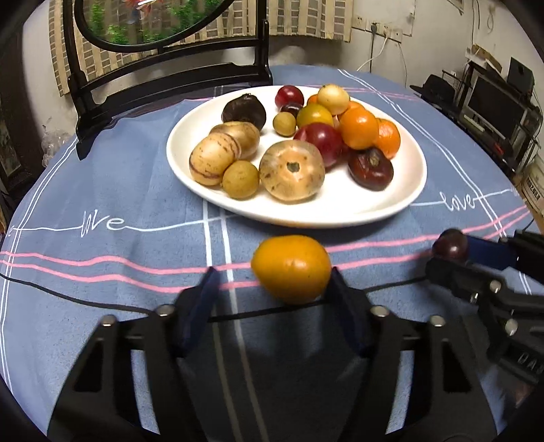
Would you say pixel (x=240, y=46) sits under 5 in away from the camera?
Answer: No.
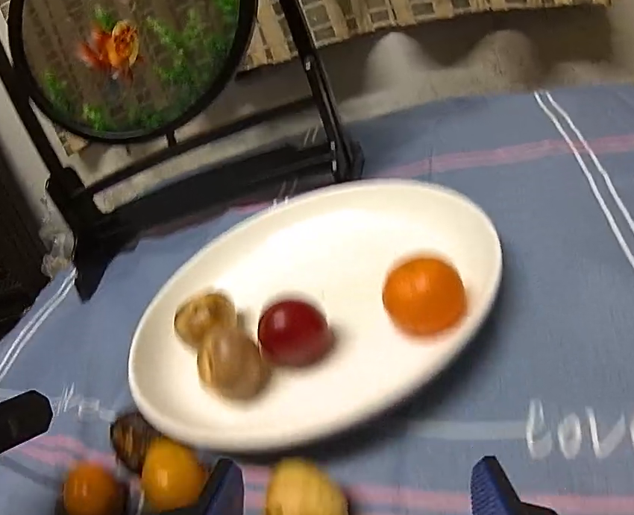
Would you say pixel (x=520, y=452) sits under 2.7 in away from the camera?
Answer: No.
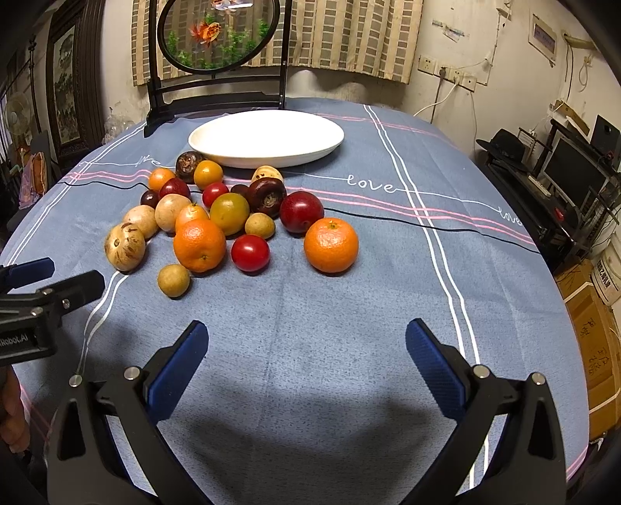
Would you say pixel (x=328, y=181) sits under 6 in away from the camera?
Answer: No.
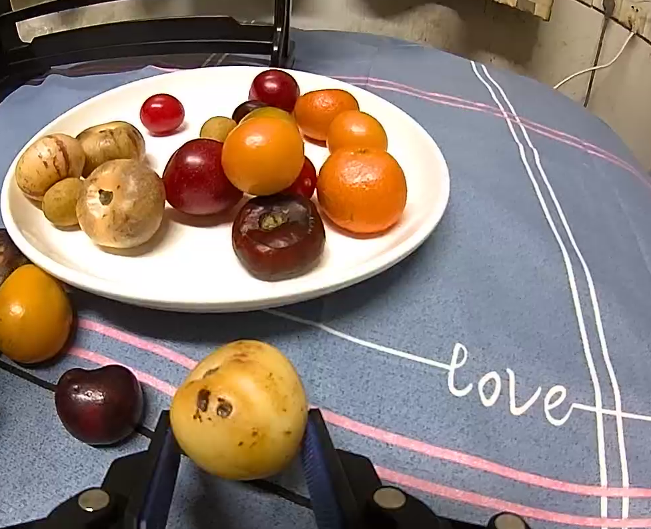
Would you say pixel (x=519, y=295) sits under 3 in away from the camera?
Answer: No.
